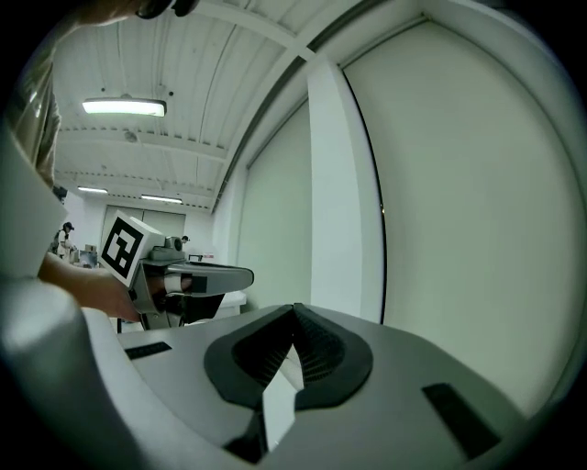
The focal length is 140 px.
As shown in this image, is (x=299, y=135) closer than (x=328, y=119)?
No

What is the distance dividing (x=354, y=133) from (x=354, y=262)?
0.466 meters

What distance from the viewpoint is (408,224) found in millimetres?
378

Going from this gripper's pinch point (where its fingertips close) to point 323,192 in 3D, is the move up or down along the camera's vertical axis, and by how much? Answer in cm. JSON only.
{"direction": "up", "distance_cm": 21.0}

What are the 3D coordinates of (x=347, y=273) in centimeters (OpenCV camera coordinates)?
(15.6, 11.3, 38.8)

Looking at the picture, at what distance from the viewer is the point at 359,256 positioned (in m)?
0.361

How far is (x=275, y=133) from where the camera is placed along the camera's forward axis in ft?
4.211

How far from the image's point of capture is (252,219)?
1.470 m

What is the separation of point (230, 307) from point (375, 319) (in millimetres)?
1092

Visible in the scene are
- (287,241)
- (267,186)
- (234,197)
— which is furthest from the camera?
(234,197)

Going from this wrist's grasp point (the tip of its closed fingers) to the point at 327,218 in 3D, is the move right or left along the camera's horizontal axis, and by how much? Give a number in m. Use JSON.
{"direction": "right", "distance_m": 0.122}

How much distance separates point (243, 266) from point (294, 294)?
3.298ft

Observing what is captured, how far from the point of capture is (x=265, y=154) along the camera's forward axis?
1430mm

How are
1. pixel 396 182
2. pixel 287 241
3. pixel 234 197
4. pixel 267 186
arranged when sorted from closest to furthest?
1. pixel 396 182
2. pixel 287 241
3. pixel 267 186
4. pixel 234 197

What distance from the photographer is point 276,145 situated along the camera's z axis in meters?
1.225

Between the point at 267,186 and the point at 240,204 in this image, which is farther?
the point at 240,204

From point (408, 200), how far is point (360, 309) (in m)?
0.381

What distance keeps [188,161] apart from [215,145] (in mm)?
797

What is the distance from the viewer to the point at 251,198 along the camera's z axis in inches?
63.01

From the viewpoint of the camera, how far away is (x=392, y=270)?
1.341ft

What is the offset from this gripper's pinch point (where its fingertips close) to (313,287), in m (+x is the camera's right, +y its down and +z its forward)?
(0.076, 0.140, 0.379)

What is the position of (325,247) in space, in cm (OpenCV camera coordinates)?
(10.5, 4.3, 46.6)

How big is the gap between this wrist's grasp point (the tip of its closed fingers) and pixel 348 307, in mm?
344

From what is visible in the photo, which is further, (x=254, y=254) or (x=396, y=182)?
(x=254, y=254)

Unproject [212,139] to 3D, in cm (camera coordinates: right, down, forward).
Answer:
(-122.9, -143.7, 165.3)

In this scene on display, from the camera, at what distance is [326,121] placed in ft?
1.644

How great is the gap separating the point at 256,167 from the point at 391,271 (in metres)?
1.766
